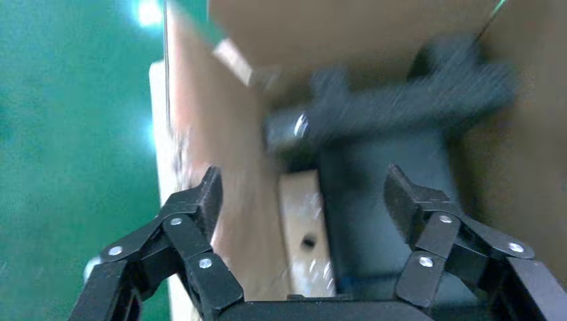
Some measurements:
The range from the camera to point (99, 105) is 0.43 meters.
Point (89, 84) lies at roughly 0.44 meters from the camera.
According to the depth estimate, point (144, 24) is 0.43 meters from the camera.
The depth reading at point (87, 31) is 0.45 meters.
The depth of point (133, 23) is 0.43 meters.
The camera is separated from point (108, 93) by 0.43 meters.
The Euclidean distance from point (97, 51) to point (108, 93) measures 0.07 meters.
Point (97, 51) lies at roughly 0.44 meters from the camera.
